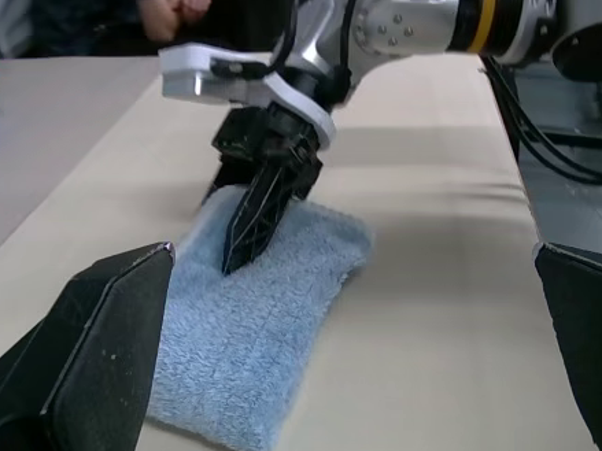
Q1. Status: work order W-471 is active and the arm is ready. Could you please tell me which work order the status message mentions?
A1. Work order W-471.

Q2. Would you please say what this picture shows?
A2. A robot arm's black gripper is touching a light blue cloth on a pale tabletop, seen between the dark fingers of another gripper.

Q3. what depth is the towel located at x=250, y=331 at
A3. Approx. 28.4cm.

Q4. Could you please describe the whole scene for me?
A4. A silver and white robot arm with a black gripper reaches in from the upper right and touches a fluffy light blue cloth lying on a pale table. Dark gripper fingers frame the view on the left and right. Part of a person is visible in the blurry background at the top, and some black cables hang at the right.

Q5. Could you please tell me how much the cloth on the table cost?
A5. I can't tell what the cloth cost from this photo.

